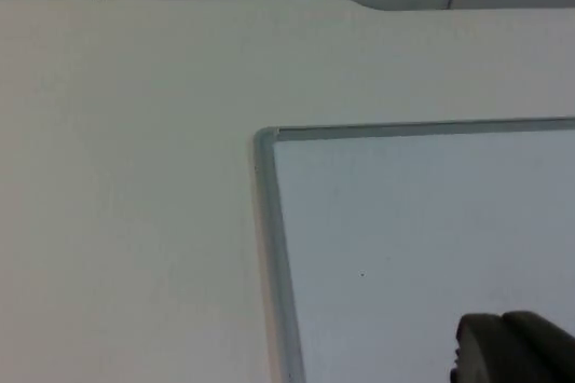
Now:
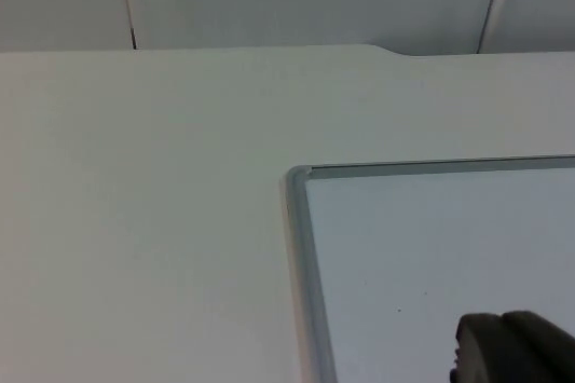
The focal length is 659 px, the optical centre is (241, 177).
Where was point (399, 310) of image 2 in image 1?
[363, 277]
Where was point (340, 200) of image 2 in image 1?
[307, 164]
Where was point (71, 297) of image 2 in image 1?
[36, 264]
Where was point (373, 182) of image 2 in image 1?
[341, 146]
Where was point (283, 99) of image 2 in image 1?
[252, 56]
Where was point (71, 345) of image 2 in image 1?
[37, 314]
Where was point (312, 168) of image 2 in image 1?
[280, 130]
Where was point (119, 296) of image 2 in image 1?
[85, 263]
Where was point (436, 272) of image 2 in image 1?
[399, 239]
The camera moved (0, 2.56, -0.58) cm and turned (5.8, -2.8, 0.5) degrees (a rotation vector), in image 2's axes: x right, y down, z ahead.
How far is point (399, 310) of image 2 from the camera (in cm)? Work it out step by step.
Same point in image 1: (363, 277)
Lens distortion: small
Corrected for the turn = (363, 277) rotated by (-5.8, 2.8, -0.5) degrees = (401, 347)
Disparity in y = 347 − 310 = 37 px
Pixels from centre = 347 − 177 = 170 px
Depth = (focal length × move down − pixels from centre × move ahead) ÷ disparity = (659 × 2.56 − 170 × (-0.58)) ÷ 37 = (1687.04 − (-98.6)) ÷ 37 = 1785.64 ÷ 37 = 48.3 cm
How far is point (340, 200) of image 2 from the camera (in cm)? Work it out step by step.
Same point in image 1: (307, 164)
Lens distortion: small
Corrected for the turn = (307, 164) rotated by (-5.8, 2.8, -0.5) degrees = (340, 230)
Disparity in y = 230 − 200 = 30 px
Pixels from centre = 230 − 177 = 53 px
Depth = (focal length × move down − pixels from centre × move ahead) ÷ disparity = (659 × 2.56 − 53 × (-0.58)) ÷ 30 = (1687.04 − (-30.74)) ÷ 30 = 1717.78 ÷ 30 = 57.3 cm
